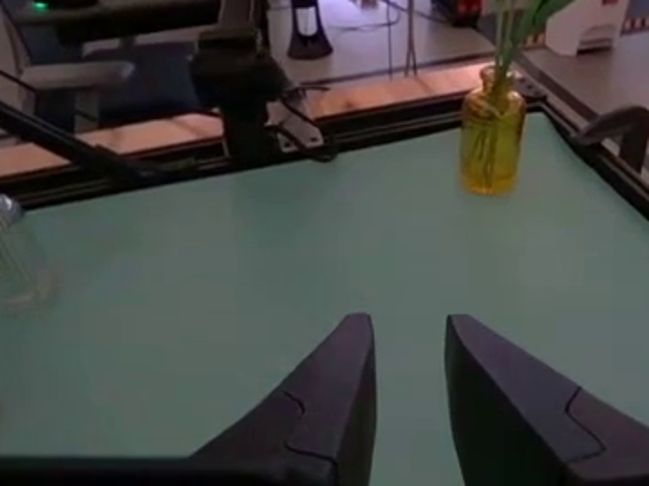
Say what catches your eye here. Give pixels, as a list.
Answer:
- clear vase [2,244]

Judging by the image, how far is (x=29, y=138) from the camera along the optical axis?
0.619m

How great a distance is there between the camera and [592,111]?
241.7cm

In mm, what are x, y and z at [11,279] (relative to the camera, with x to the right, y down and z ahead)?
(-277, 32, 534)

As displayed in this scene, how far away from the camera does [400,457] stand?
398 millimetres

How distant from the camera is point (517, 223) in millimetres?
577

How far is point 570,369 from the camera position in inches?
17.27

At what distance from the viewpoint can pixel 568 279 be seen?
1.676ft

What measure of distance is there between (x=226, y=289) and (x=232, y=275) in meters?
0.019

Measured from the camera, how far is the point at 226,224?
617mm

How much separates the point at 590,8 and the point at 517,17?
8.541ft

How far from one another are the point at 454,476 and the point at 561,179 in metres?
0.373

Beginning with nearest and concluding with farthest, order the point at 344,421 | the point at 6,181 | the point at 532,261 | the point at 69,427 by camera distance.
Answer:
the point at 344,421, the point at 69,427, the point at 532,261, the point at 6,181

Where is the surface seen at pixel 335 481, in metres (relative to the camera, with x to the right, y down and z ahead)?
(0.001, 0.026, 0.063)

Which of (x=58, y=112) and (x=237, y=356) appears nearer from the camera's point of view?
(x=237, y=356)

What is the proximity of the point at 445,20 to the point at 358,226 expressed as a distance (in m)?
3.098

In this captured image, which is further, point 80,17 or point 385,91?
point 80,17

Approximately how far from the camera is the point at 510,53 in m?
0.537
